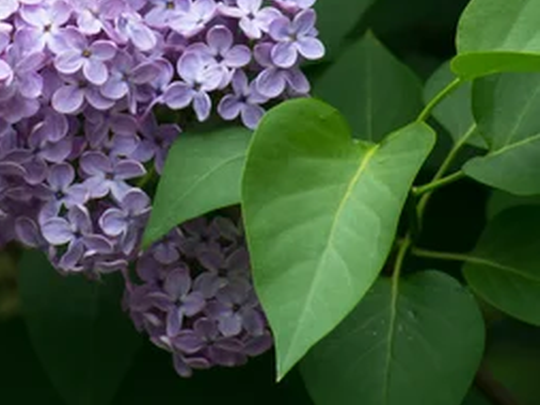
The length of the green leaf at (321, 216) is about 68 mm.
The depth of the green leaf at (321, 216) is 715 mm.
